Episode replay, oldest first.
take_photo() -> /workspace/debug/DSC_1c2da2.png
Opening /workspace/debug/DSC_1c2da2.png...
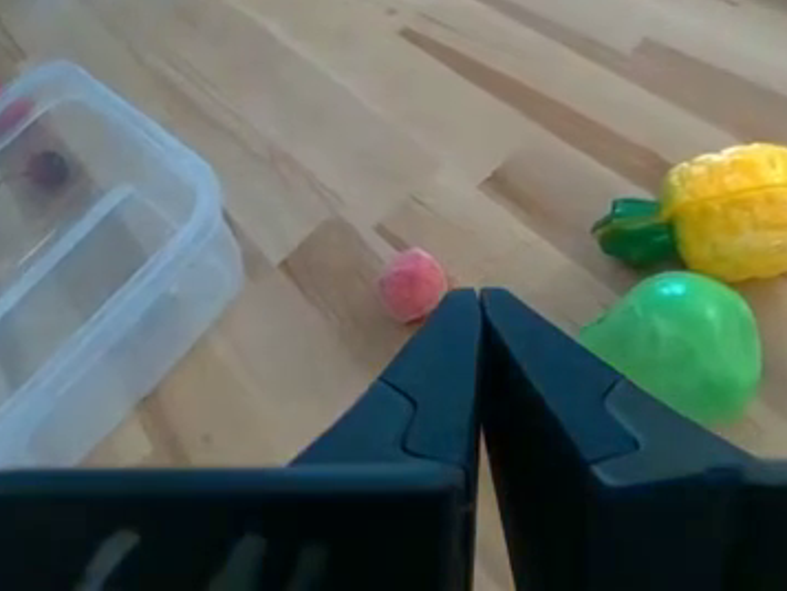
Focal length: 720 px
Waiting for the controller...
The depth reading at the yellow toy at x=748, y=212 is 23.8 cm.
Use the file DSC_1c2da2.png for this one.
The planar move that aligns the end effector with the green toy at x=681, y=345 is 7.0 cm right and 6.2 cm down.
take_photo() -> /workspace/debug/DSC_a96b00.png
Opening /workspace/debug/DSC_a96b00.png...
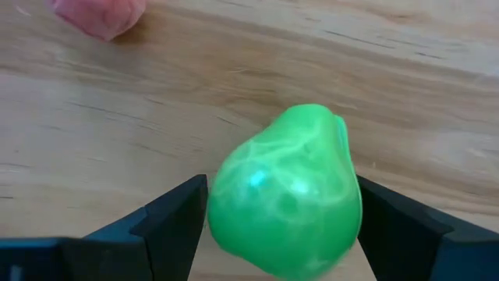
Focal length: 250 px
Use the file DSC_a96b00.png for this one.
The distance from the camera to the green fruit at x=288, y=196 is 7.1 cm.
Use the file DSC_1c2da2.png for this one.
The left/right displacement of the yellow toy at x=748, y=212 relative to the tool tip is 10.0 cm right.
